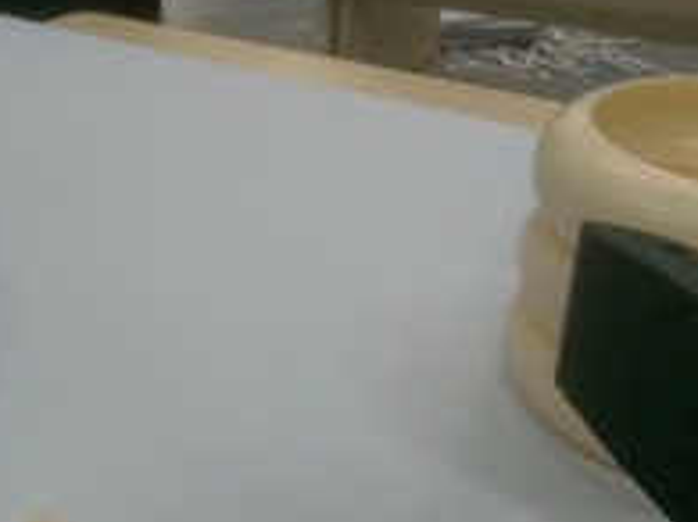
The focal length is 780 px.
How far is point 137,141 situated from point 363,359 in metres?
0.215

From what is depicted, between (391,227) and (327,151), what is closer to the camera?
(391,227)

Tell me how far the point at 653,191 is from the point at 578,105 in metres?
0.048

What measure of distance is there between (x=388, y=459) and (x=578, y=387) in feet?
0.531

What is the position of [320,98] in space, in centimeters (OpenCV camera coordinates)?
(-1.9, -10.3, 49.5)

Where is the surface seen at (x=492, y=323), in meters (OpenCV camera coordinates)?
(0.054, 0.024, 0.323)

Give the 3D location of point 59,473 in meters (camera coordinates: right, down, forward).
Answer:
(-0.094, 0.070, 0.246)

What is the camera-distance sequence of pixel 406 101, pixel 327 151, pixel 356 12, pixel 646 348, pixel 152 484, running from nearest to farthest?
pixel 646 348, pixel 152 484, pixel 327 151, pixel 406 101, pixel 356 12

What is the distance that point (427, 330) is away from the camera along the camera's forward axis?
0.317m

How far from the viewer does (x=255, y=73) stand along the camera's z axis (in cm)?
52.5

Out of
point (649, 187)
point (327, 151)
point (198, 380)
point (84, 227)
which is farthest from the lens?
point (327, 151)

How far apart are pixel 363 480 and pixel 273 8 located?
2.474 metres

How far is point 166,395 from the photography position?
27.8 cm

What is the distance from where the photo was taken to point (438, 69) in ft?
7.245

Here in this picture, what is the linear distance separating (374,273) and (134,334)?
107 millimetres

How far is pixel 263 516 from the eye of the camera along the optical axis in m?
0.241

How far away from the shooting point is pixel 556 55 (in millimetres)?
2313

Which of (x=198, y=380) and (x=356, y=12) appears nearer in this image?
(x=198, y=380)

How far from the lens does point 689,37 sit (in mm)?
1542

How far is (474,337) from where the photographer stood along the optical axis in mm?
315

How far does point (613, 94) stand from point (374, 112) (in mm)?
231

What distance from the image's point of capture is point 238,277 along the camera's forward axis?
13.35 inches

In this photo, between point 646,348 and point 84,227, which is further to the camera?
point 84,227
